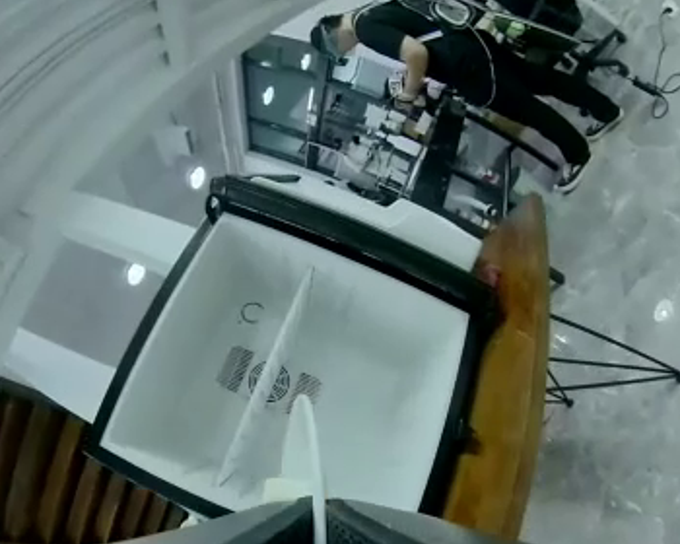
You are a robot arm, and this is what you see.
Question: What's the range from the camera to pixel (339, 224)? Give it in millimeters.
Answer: 802 mm.

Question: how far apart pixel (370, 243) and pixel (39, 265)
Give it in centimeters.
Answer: 371.9 cm.

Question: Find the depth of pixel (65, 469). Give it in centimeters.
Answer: 245.7 cm.

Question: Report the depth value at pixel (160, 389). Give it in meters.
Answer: 0.574 m.

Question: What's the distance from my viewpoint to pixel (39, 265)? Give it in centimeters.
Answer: 238.9 cm.

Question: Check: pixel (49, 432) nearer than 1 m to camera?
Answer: No.

